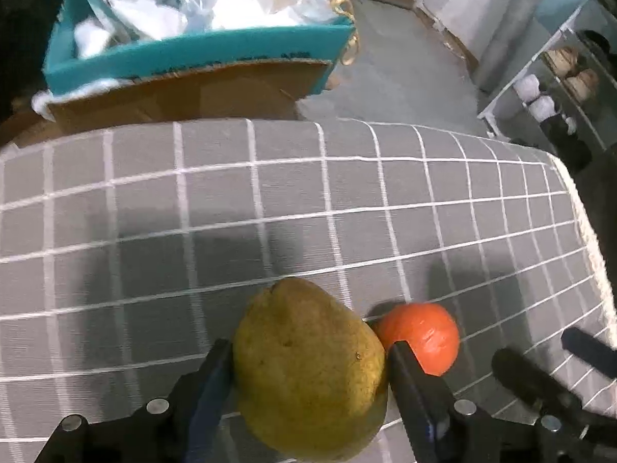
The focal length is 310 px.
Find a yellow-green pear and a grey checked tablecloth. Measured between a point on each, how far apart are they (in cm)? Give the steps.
Yellow-green pear: at (312, 371), depth: about 8.7 cm
Grey checked tablecloth: at (159, 236), depth: about 14.8 cm
Offset in the image plane: about 9.1 cm
Depth offset = 14.8 - 8.7 = 6.1 cm
Distance = sqrt(offset in the image plane^2 + depth offset^2) = sqrt(9.1^2 + 6.1^2) = 11.0 cm
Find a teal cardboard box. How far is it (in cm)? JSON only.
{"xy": [189, 58], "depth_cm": 24.7}
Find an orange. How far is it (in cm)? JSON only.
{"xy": [421, 336], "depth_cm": 14.1}
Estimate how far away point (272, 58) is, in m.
0.294
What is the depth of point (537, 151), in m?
0.256
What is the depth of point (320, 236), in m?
0.177
